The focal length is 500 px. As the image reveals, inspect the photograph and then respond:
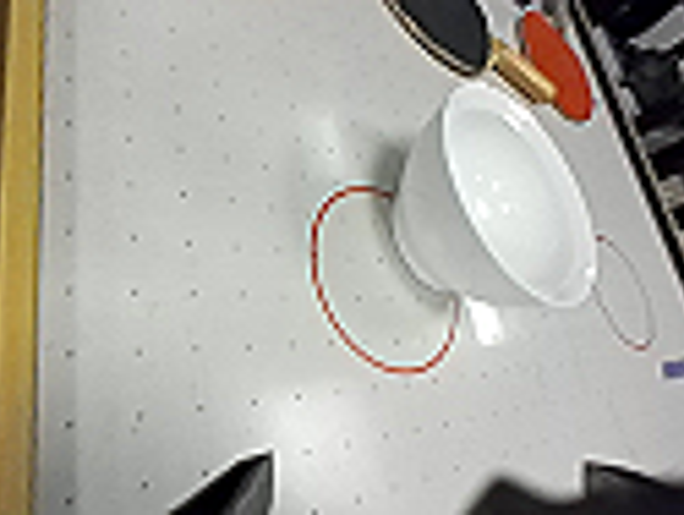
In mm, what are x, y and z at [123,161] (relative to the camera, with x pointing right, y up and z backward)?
(-108, 47, -244)

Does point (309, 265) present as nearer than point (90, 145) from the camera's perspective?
No

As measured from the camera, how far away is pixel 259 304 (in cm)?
26.4

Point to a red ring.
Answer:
[352, 320]

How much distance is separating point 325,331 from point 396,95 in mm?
231

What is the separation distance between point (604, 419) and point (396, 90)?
0.342 meters

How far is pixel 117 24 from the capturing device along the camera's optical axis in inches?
10.60

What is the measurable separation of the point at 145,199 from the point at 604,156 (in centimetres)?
66.7

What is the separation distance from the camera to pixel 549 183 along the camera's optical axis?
0.378 metres

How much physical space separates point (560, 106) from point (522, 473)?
48.5 cm

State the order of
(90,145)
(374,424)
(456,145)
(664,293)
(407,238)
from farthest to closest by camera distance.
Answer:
(664,293), (456,145), (407,238), (374,424), (90,145)

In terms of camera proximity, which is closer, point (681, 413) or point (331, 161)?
point (331, 161)

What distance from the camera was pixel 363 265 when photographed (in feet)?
1.057

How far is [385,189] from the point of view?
362 mm

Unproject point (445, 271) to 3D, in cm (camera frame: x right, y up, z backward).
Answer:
(6.4, -0.8, -30.8)

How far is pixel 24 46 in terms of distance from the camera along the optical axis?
8.72 inches

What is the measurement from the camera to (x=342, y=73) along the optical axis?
38.1cm

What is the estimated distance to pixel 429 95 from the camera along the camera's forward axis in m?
0.455
